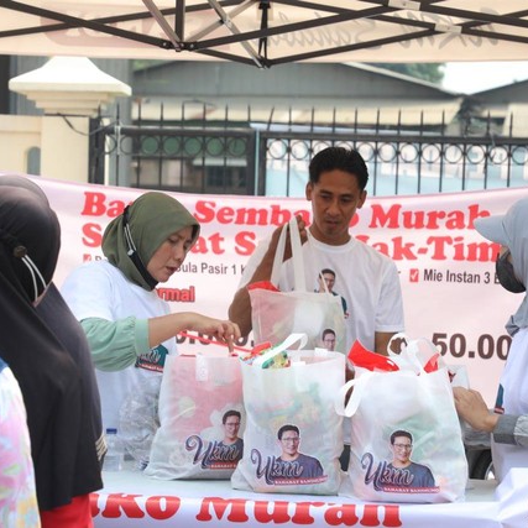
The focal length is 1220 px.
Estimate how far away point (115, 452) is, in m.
3.88
